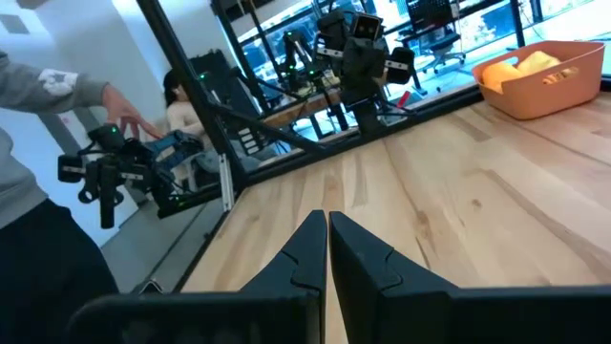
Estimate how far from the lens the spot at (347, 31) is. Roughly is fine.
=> roughly 0.59 m
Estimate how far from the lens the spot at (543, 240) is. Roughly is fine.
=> roughly 0.30 m
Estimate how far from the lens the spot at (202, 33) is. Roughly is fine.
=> roughly 3.13 m
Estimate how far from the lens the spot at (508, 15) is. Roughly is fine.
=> roughly 3.80 m
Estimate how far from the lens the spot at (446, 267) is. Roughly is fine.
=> roughly 0.31 m
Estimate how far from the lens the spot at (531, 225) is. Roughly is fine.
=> roughly 0.32 m
